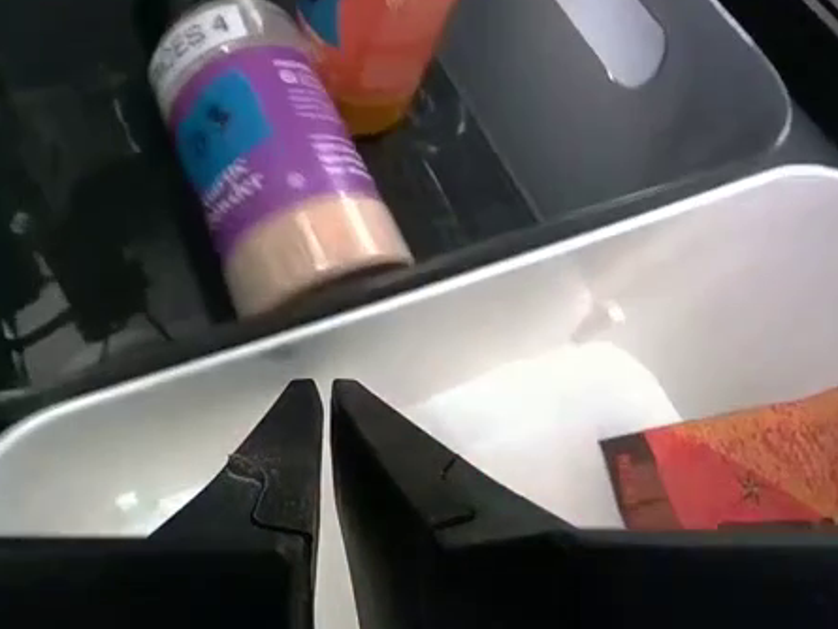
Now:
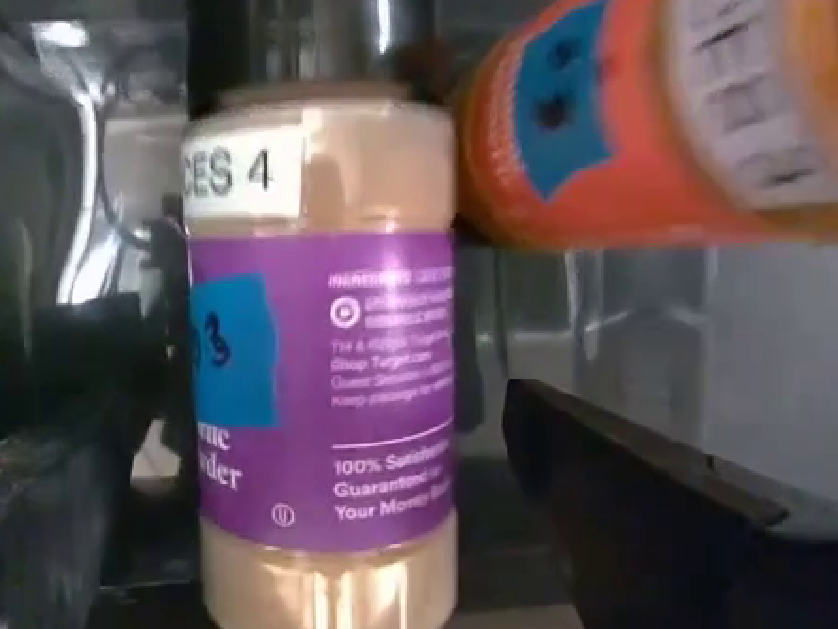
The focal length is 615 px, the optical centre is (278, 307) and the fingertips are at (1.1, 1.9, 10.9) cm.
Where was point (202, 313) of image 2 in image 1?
[202, 111]
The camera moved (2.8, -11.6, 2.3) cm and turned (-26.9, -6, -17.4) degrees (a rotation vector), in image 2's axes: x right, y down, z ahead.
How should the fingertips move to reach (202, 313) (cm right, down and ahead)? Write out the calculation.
Same point in image 1: (202, 111)
Lens distortion: small
Without the rotation = (202, 111) rotated by (26.9, 6, 17.4) degrees = (390, -303)
Shift in y = -303 - 313 = -616 px
Pixels from centre = -303 - 307 = -610 px
Depth = (focal length * move down - pixels from centre * move ahead) / shift = (615 * (-11.6) - (-610) * 2.3) / (-616) = (-7134 - (-1403)) / (-616) = -5731 / (-616) = 9.3 cm
Right of the camera = (x - centre x) * depth / focal length = (202 - 278) * 9.3 / 615 = -1.1 cm
Down from the camera = (y - centre y) * depth / focal length = (313 - 307) * 9.3 / 615 = 0.1 cm
From the fingertips = (right, down, depth) - fingertips = (-1.1, 0.1, 9.3) - (1.1, 1.9, 10.9) = (-2.2, -1.8, -1.6) cm
Would closing now pinch that exact spot? no
